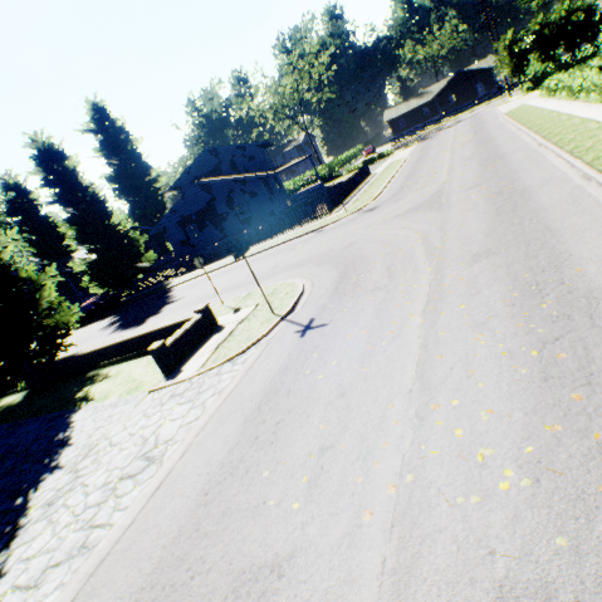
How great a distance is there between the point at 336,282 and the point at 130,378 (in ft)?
25.4

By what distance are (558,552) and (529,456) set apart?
3.45 ft

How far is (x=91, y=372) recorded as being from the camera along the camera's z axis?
17.3 m

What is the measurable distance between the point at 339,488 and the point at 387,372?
2398mm

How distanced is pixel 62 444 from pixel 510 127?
30.7m

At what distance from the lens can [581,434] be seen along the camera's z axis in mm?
4473

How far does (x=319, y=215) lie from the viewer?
91.0 feet

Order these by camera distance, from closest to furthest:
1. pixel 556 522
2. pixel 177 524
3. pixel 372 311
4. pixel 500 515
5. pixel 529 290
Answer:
pixel 556 522 → pixel 500 515 → pixel 177 524 → pixel 529 290 → pixel 372 311

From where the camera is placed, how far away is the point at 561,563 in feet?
11.6

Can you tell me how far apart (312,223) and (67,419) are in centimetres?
1899

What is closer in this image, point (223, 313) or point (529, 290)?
point (529, 290)

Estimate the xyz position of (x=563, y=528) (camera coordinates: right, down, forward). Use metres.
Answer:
(2.33, 2.00, 3.74)

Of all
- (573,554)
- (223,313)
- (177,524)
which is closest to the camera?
(573,554)

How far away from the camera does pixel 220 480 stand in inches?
258

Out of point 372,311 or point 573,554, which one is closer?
point 573,554

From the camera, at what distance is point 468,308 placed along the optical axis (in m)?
7.89

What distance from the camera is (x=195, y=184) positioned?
34.9 metres

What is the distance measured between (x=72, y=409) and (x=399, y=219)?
14361mm

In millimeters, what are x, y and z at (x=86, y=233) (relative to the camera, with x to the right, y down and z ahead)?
(-18282, -5850, 33625)

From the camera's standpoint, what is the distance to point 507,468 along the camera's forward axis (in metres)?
4.51

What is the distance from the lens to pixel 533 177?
45.6ft

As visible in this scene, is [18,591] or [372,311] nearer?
[18,591]

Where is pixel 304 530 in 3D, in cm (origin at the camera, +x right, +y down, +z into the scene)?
(4, 271, 498)
